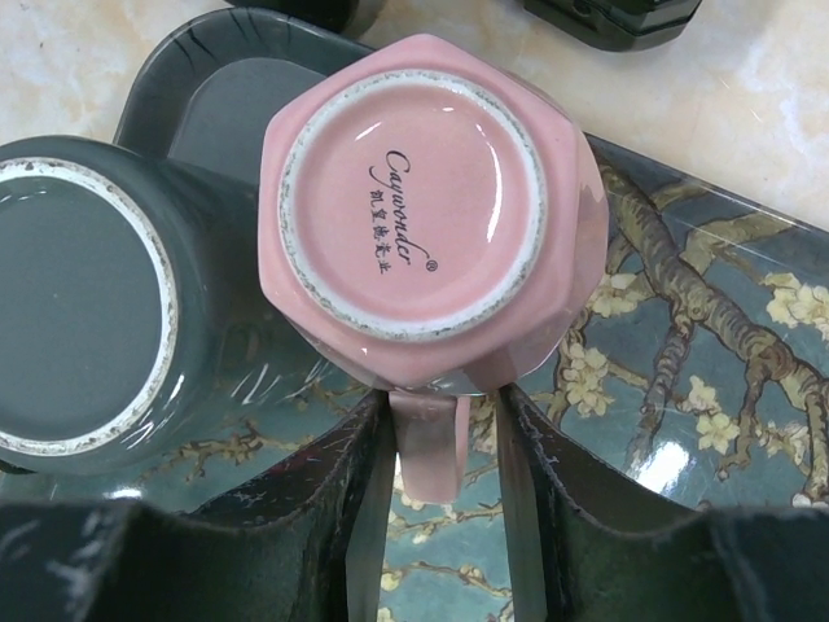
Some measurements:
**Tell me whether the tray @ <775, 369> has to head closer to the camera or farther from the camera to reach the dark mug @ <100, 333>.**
closer

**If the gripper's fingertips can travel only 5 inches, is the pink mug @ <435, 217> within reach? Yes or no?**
yes

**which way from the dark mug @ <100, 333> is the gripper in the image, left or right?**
right

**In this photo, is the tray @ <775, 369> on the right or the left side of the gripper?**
right

